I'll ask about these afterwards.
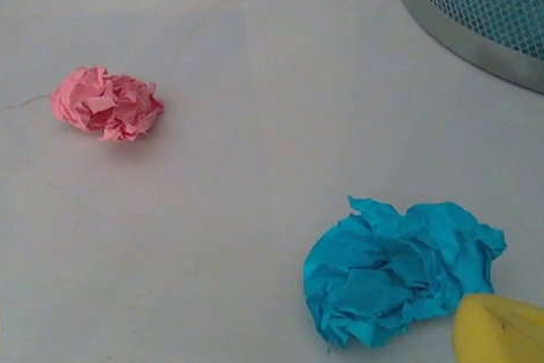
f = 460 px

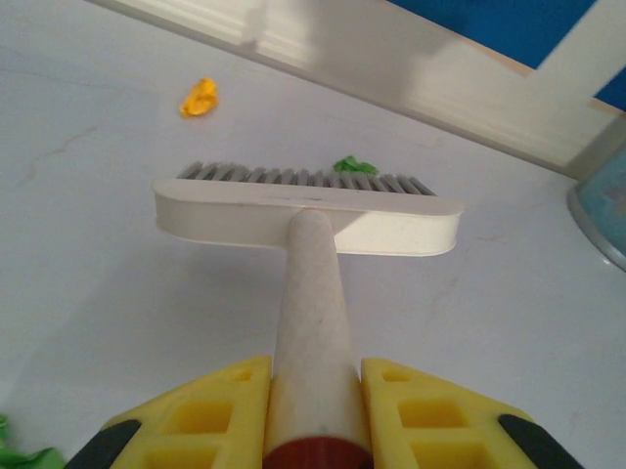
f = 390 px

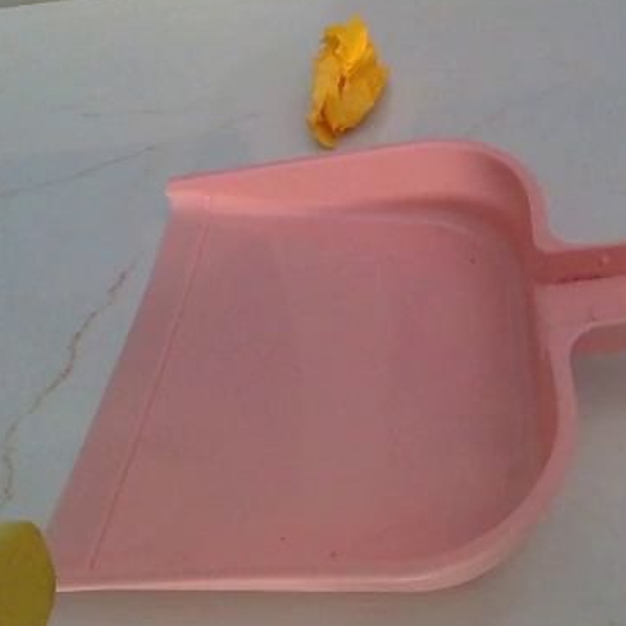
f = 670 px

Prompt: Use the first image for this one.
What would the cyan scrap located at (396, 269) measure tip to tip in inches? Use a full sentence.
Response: The object referred to as the cyan scrap located at (396, 269) is roughly 2 inches long.

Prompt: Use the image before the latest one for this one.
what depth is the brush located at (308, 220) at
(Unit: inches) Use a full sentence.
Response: Along the camera's viewing axis, the brush located at (308, 220) is 6 inches out.

